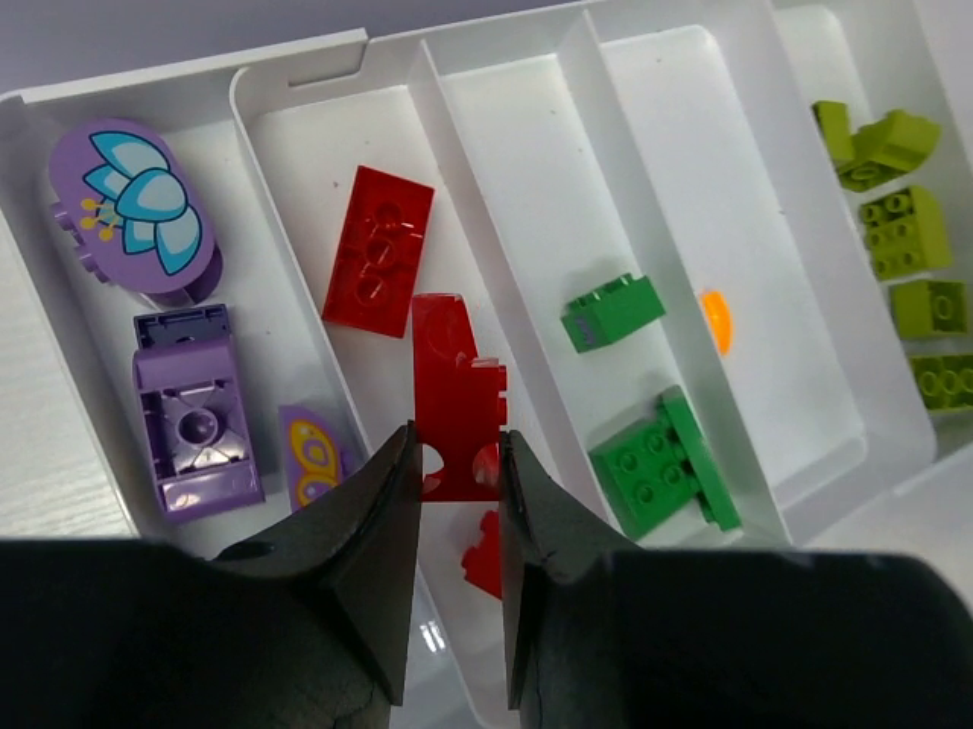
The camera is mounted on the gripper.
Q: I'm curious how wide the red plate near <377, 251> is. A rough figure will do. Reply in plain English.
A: roughly 3 centimeters
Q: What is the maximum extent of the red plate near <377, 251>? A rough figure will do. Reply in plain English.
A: Around 6 centimeters, longest side.
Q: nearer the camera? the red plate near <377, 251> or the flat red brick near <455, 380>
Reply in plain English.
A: Should be the flat red brick.
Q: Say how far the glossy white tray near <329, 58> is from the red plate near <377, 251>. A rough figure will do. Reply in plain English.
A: I'd say 8 centimeters.
